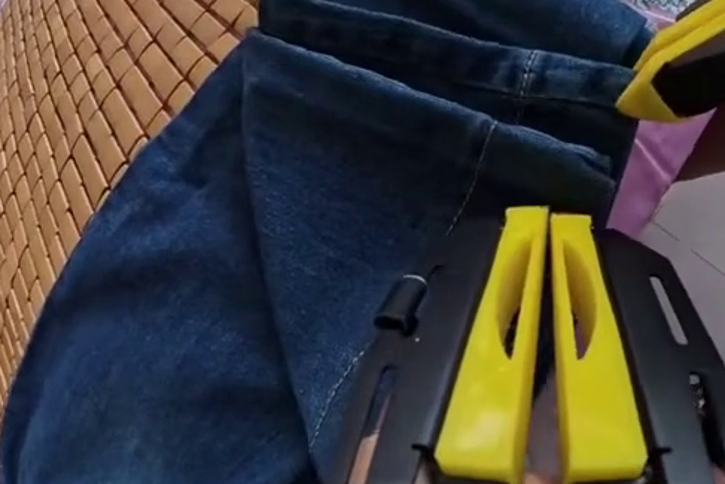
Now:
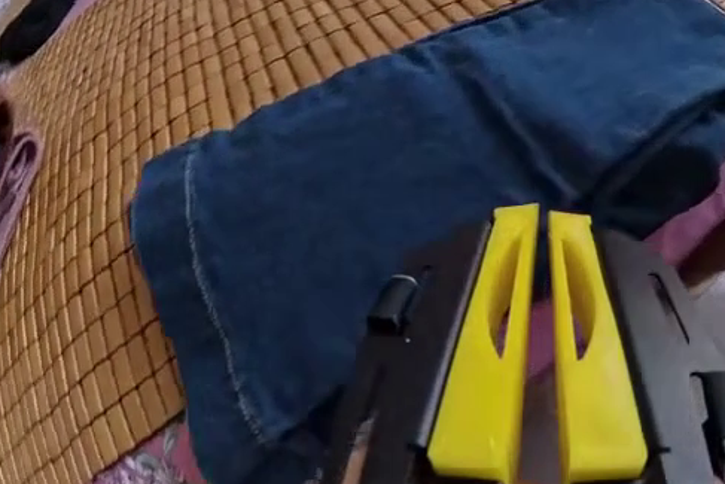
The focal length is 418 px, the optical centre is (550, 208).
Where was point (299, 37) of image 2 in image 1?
[79, 122]
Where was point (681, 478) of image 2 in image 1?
on the gripper
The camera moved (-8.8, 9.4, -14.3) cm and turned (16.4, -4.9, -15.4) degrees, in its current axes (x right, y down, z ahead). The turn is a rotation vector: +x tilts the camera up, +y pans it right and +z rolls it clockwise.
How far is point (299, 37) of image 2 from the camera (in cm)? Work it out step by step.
Match in image 1: (79, 122)
Lens distortion: too large to triangulate
Estimated depth: about 44.8 cm
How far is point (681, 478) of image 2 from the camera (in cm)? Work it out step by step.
Match in image 1: it moves with the camera, so can't triangulate
Estimated depth: about 5.7 cm
